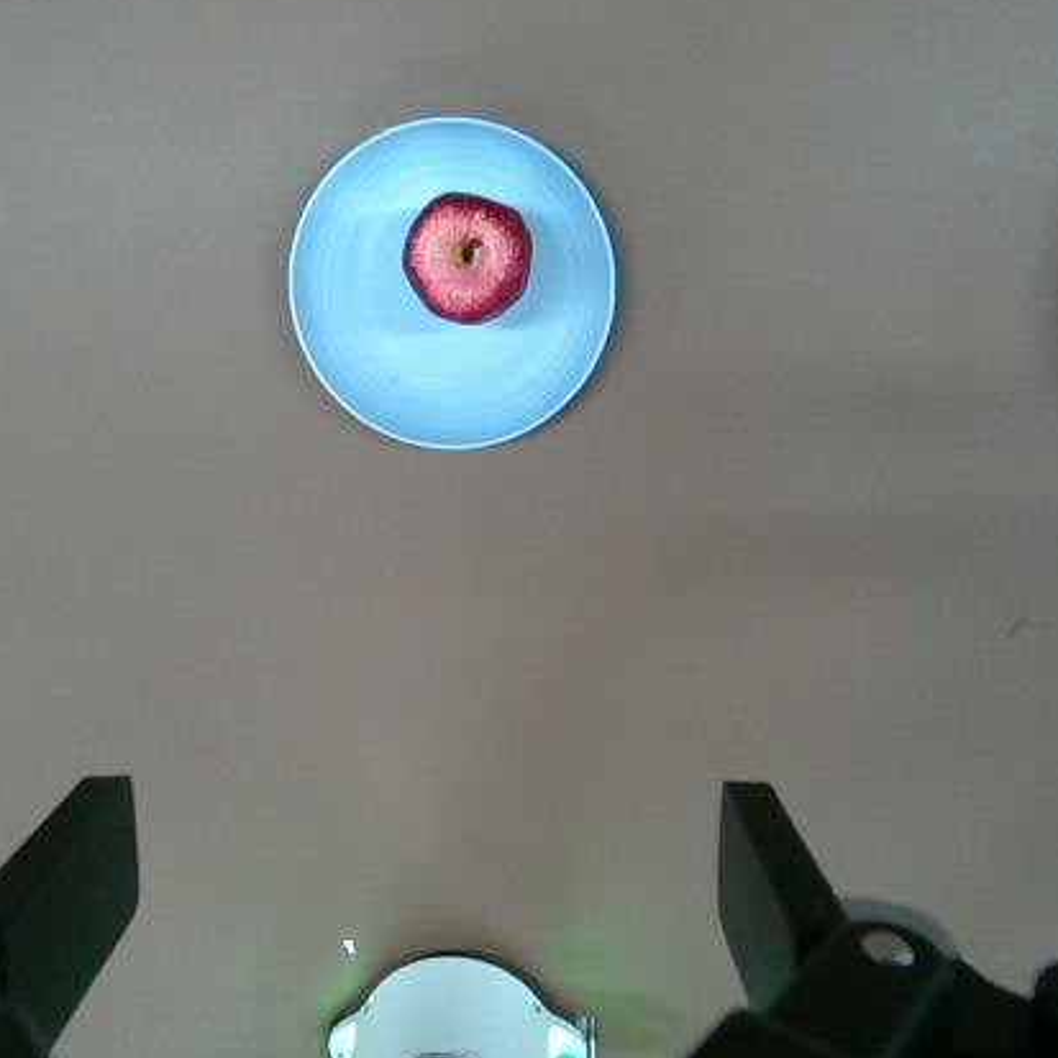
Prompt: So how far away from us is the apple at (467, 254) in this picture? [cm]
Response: 54.6 centimeters

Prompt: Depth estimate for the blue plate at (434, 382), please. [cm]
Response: 63.3 centimeters

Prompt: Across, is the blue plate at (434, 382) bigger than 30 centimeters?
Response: no

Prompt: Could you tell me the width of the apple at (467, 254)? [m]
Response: 0.069 meters

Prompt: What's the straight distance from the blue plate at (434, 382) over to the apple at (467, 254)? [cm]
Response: 11.0 centimeters

